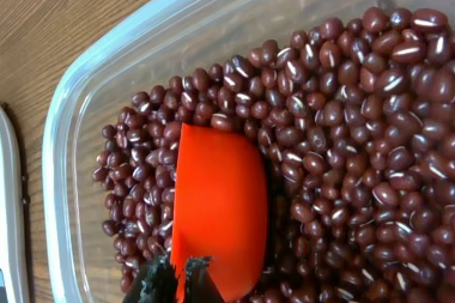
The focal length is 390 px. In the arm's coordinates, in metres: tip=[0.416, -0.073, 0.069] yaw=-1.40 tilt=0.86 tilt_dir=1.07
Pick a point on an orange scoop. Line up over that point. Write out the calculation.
Orange scoop: at (220, 195)
Where the gripper would land: (253, 260)
Offset right in the picture ≈ -0.008 m
Offset up in the picture ≈ 0.019 m
Picture right, in the arm's axes = (cos(yaw), sin(yaw)) = (cos(-1.40), sin(-1.40)) = (0.170, -0.985)
Picture up, in the arm's axes = (-sin(yaw), cos(yaw)) = (0.985, 0.170)
Move = offset right × picture right + offset up × picture up = -0.008 × (0.170, -0.985) + 0.019 × (0.985, 0.170) = (0.017, 0.011) m
New position = tip + move = (0.416, -0.073) + (0.017, 0.011) = (0.433, -0.062) m
Length of the move = √(0.017² + 0.011²) = 0.02025 m
Lined up before the move (within 0.02 m)? 0.02025 ≥ 0.02, so no
